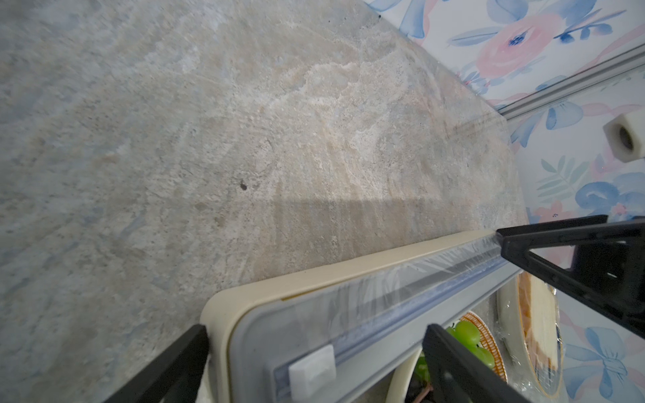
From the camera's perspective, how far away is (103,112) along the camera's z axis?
0.377ft

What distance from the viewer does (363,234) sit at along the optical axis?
0.669 feet

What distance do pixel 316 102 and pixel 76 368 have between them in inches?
8.18

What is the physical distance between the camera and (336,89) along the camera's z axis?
21.8cm

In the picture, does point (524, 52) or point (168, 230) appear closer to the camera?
point (168, 230)

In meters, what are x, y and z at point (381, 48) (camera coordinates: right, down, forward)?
(0.079, -0.183, 0.282)

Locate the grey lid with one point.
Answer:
(258, 334)

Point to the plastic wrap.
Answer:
(401, 276)

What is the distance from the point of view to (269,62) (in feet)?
0.584

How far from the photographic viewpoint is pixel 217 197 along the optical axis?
0.454 feet

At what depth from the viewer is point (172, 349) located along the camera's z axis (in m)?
0.077

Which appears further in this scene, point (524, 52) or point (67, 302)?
point (524, 52)

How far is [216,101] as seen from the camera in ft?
0.487

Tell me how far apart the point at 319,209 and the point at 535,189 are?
700 millimetres

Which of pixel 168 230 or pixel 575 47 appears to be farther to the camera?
pixel 575 47

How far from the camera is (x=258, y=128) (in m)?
0.162

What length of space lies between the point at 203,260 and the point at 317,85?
6.49 inches

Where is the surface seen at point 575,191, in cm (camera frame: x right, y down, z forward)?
(61.0, -2.9, 53.3)

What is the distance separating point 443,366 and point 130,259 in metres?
0.143
